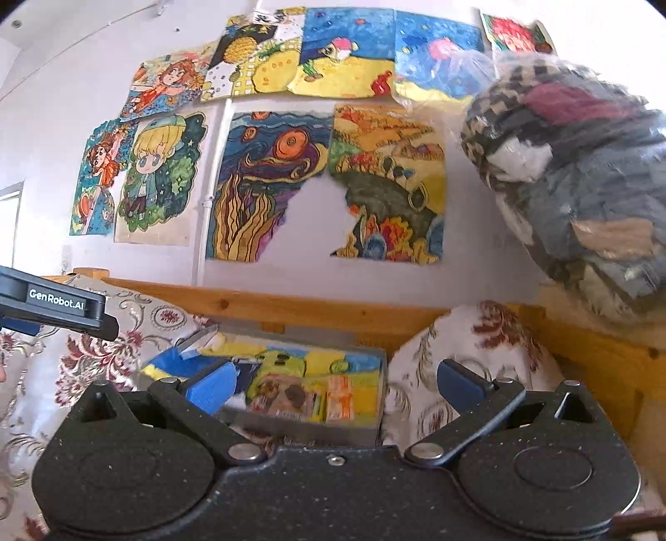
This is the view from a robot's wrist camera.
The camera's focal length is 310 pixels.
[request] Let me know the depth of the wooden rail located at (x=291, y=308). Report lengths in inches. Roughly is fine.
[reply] 24 in.
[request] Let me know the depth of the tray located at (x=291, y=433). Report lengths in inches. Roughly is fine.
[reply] 14 in.
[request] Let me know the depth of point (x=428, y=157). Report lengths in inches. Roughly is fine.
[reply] 25 in.
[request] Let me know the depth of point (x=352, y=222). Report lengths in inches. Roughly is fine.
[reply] 26 in.
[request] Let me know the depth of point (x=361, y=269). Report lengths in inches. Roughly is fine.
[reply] 26 in.
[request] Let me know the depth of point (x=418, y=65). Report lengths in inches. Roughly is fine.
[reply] 24 in.
